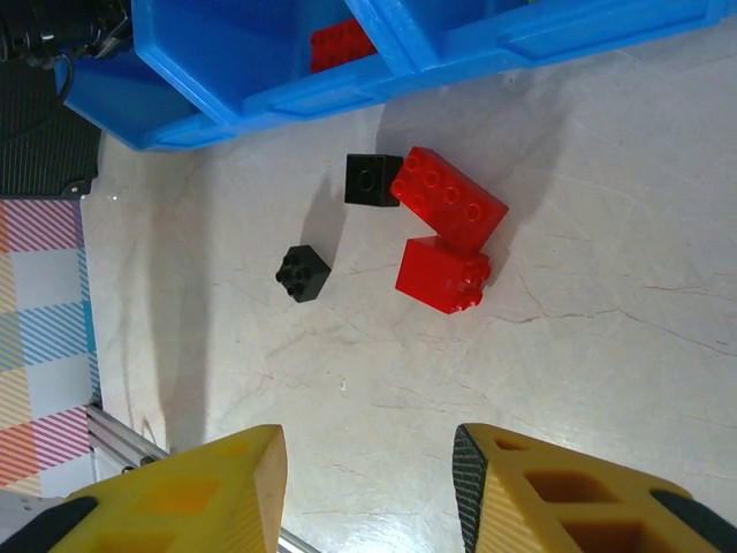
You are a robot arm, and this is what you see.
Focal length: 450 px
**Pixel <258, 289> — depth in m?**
0.407 m

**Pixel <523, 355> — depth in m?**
0.257 m

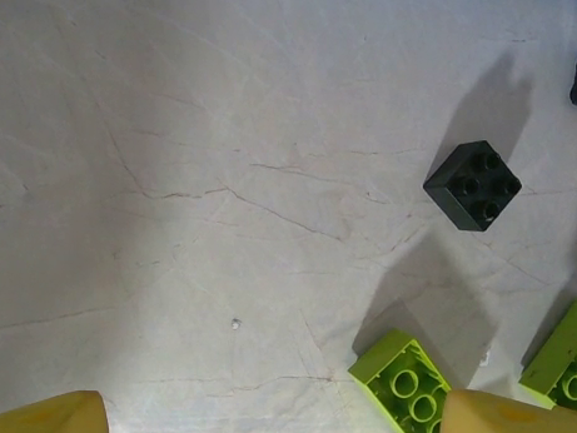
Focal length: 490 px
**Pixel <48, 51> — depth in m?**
0.196 m

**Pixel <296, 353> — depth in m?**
0.230 m

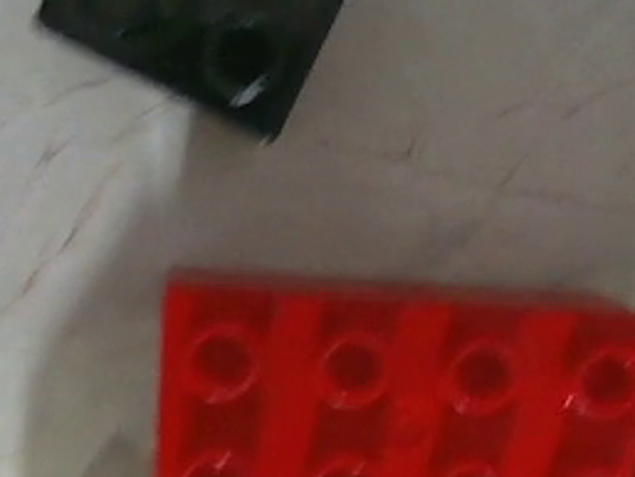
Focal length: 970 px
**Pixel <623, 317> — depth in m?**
0.126 m

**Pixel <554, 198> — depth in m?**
0.142 m

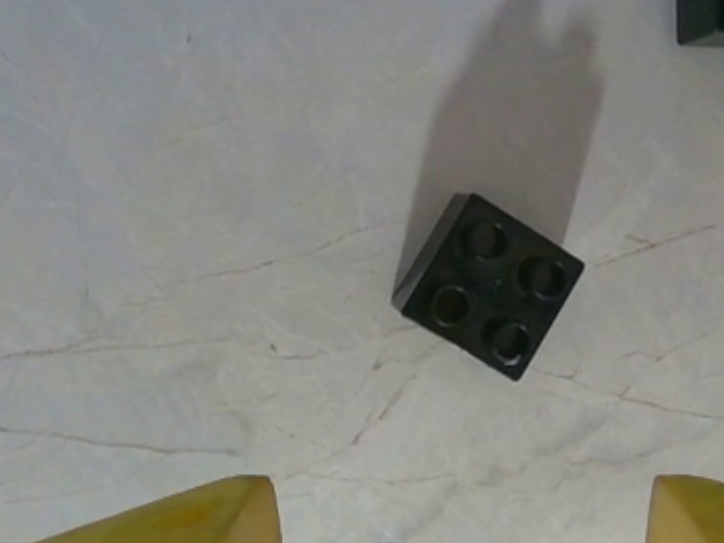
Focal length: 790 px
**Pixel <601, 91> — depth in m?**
0.193 m

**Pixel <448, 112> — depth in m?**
0.190 m

